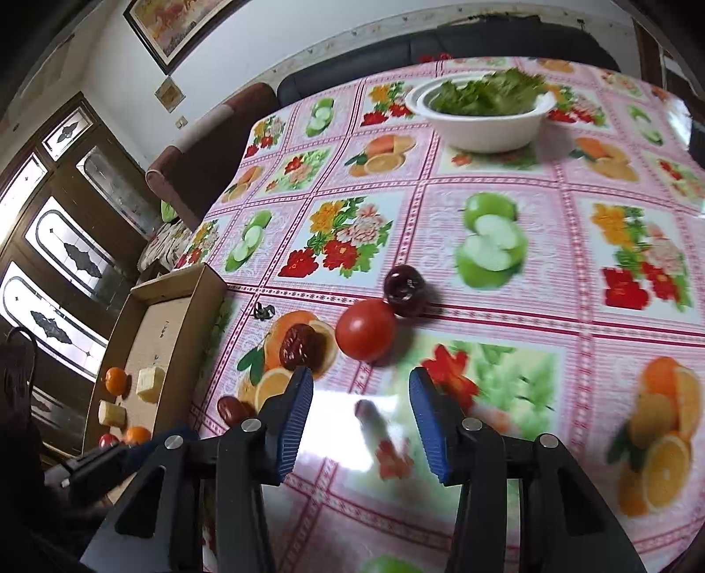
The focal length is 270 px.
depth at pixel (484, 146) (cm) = 19.1
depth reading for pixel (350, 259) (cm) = 20.2
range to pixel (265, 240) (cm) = 26.6
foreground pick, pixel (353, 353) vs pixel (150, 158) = pixel (353, 353)
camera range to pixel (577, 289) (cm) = 12.0
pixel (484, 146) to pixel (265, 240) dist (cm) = 23.3
